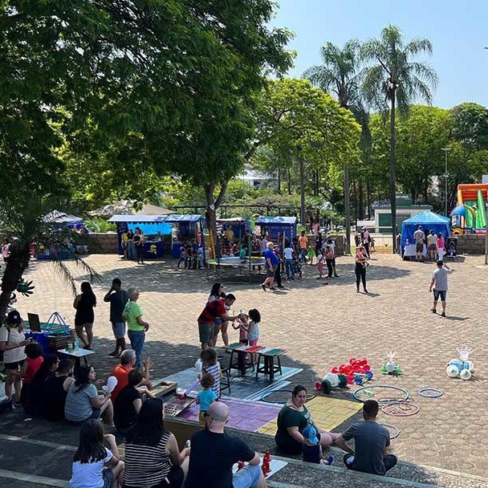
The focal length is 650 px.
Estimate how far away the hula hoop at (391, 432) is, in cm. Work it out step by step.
Opposite edges: (384, 423), (395, 439)
True size ≈ 26.2 cm
Apparent size = √((395 − 384)² + (439 − 423)²) = 19 px
Depth = focal length × true size / apparent size = 650 × 26.2 / 19 = 896.3 cm
